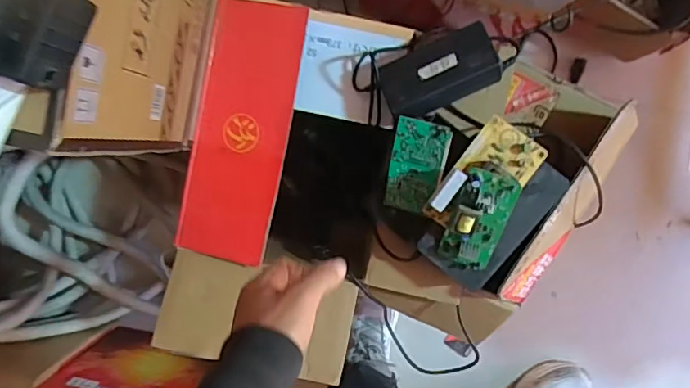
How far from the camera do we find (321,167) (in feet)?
3.308

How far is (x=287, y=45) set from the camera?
2.375ft

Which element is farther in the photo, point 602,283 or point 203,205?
point 602,283

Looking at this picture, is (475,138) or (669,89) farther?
(669,89)

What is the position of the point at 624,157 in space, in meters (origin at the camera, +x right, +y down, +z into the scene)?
(0.534, -0.070, 1.014)

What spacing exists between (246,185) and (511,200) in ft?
1.190

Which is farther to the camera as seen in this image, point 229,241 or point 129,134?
point 229,241

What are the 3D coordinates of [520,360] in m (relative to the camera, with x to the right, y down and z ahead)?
(0.352, 0.335, 1.065)

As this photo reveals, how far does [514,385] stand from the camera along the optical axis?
3.483ft

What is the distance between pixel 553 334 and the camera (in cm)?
105.4

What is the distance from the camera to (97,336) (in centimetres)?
101.3

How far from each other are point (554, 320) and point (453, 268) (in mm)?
480

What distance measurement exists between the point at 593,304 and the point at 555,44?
0.511 m

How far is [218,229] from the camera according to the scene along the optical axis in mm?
767

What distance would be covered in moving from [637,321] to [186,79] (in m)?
0.961

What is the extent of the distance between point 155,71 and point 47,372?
0.554 meters

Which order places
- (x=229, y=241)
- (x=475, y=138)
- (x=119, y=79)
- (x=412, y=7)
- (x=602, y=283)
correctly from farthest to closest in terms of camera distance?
(x=602, y=283), (x=412, y=7), (x=229, y=241), (x=475, y=138), (x=119, y=79)

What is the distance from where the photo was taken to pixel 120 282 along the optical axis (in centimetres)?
107.0

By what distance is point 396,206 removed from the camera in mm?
707

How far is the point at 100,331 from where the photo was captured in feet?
3.375

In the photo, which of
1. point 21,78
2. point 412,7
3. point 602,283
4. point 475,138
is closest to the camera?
point 21,78

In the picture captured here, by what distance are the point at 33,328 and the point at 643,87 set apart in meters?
1.160

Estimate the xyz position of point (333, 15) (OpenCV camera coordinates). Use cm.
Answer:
(-1.6, -24.9, 74.1)
